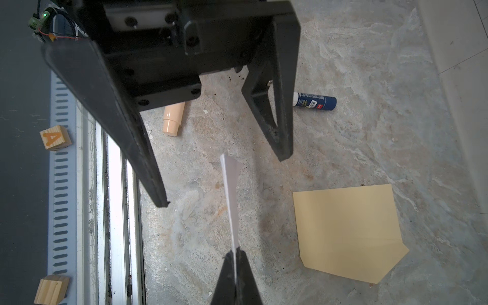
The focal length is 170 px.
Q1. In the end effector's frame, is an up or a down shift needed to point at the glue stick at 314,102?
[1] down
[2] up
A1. 2

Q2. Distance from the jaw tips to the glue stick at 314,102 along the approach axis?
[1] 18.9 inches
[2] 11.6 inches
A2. 2

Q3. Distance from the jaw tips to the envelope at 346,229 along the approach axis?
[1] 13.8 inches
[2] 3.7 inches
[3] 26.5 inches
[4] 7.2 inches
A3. 4

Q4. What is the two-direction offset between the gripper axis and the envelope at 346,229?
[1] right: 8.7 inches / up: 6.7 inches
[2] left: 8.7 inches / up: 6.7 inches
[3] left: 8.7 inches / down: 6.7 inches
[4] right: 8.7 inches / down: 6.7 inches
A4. 4

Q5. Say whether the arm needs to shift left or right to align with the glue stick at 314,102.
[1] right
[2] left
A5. 1

